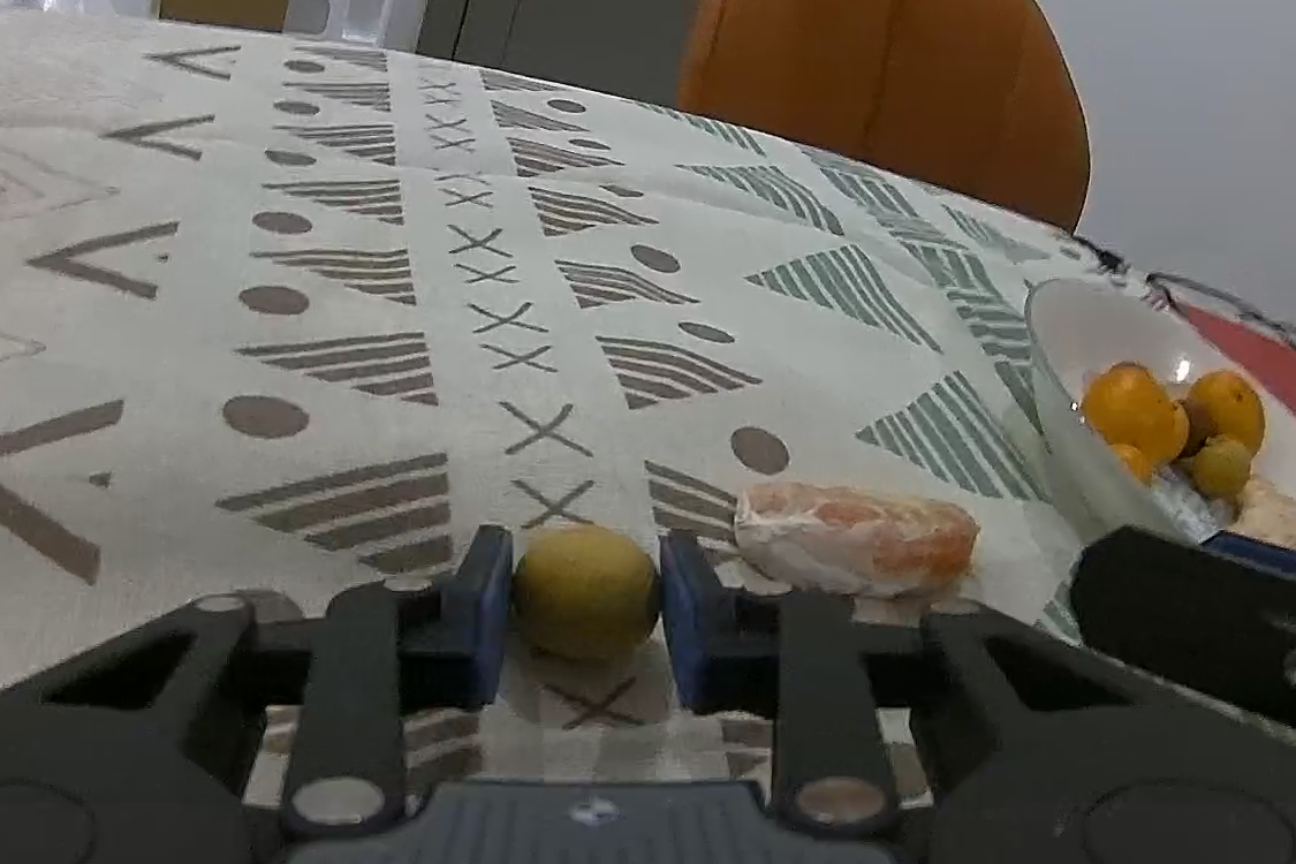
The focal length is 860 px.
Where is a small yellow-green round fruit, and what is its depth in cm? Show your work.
Position in the image: (583, 588)
Edge pixels: (585, 527), (585, 659)
Size in pixels = 659 - 527 = 132 px
Physical size ≈ 2.2 cm
Depth = focal length × physical size / size in pixels = 860 × 2.2 / 132 = 14.3 cm
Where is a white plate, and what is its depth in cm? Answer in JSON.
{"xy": [1089, 328], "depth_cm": 31.2}
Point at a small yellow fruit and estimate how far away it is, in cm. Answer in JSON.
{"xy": [1222, 395], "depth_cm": 29.5}
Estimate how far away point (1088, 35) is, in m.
1.101
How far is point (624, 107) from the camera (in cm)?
42.9
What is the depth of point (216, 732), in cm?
7.3
